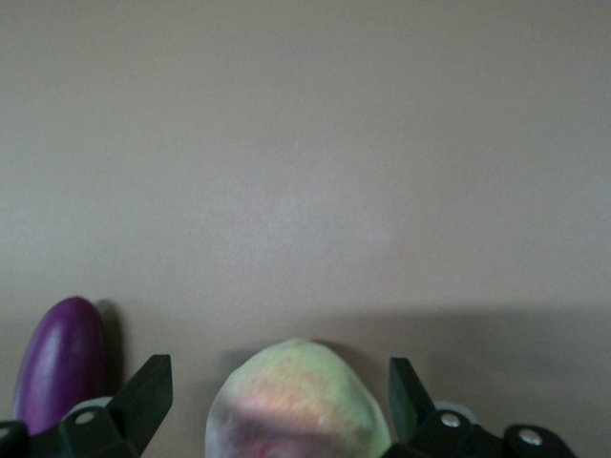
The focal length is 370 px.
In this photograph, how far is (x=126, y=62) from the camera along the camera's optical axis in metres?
0.236

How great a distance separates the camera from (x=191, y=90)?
0.738ft

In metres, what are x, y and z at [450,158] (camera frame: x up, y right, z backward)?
(0.038, 0.075, -0.194)

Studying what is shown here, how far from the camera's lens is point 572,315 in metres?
0.175

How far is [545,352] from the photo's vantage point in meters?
0.175

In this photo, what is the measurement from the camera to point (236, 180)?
0.212m

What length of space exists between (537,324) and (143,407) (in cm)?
17.5

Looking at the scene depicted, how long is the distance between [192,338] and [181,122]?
0.127 m

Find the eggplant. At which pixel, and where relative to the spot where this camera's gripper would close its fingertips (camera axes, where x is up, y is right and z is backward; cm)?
[59,368], offset (-0.7, -10.8, -1.1)

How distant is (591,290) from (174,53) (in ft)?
0.873

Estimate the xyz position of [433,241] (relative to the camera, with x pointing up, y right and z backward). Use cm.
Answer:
(-0.6, 6.5, -19.0)

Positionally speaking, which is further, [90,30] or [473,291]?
[90,30]

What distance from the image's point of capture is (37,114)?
24.2 centimetres

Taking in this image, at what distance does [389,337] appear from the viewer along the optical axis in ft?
0.615

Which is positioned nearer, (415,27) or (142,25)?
(415,27)

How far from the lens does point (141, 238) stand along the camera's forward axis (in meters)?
0.218

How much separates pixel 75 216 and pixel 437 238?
8.45 inches

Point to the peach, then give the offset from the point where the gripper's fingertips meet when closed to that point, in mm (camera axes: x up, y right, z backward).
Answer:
(302,400), offset (-2, 9, 30)

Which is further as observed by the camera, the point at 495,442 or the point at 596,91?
the point at 596,91
